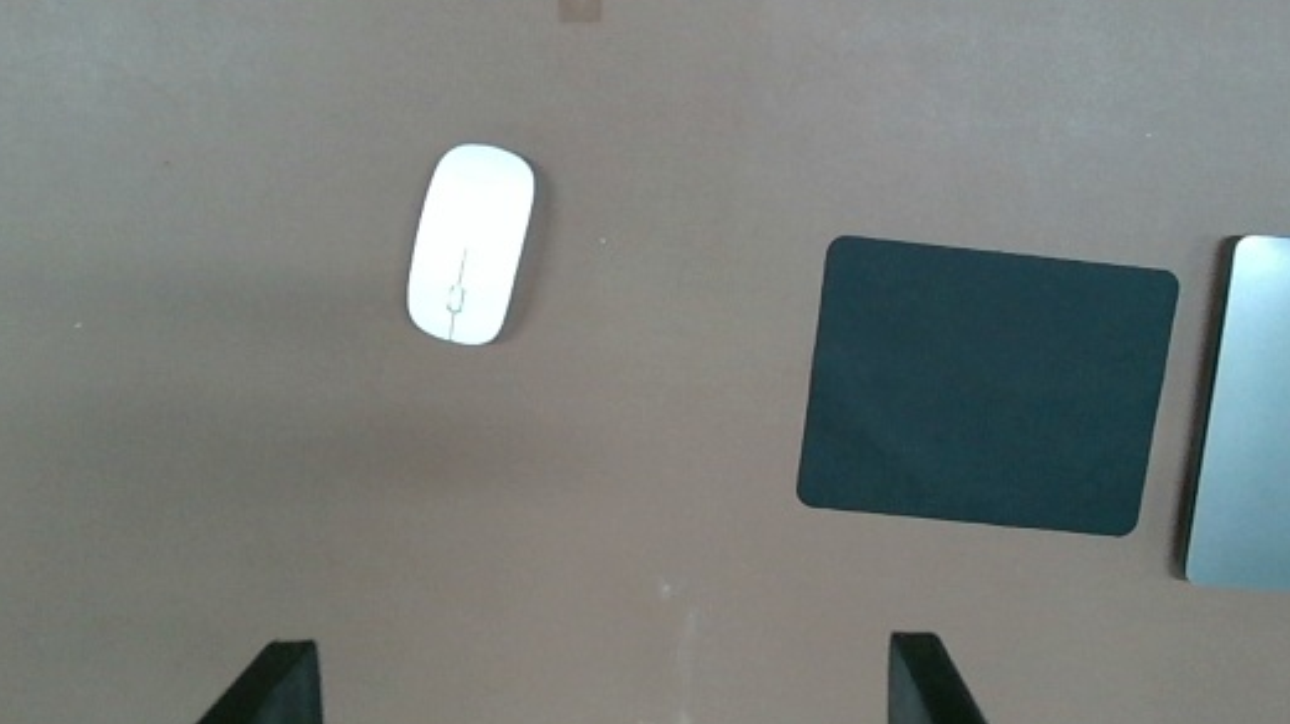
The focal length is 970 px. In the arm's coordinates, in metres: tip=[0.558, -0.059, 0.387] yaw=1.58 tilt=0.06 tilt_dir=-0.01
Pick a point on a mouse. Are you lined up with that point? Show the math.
Mouse: at (482, 187)
Going straight down, the gripper lands at: (653, 296)
Offset right in the picture ≈ -0.093 m
Offset up in the picture ≈ 0.065 m
Picture right, in the arm's axes = (cos(yaw), sin(yaw)) = (cos(1.58), sin(1.58)) = (-0.009, 1.000)
Picture up, in the arm's axes = (-sin(yaw), cos(yaw)) = (-1.000, -0.009)
Move = offset right · picture right + offset up · picture up = -0.093 · (-0.009, 1.000) + 0.065 · (-1.000, -0.009) = (-0.064, -0.094) m
Goal = tip + move = (0.558, -0.059) + (-0.064, -0.094) = (0.494, -0.153) m
Length of the move = √((-0.064)² + (-0.094)²) = 0.114 m
Lined up (within 0.02 m)? 0.114 ≥ 0.02, so no
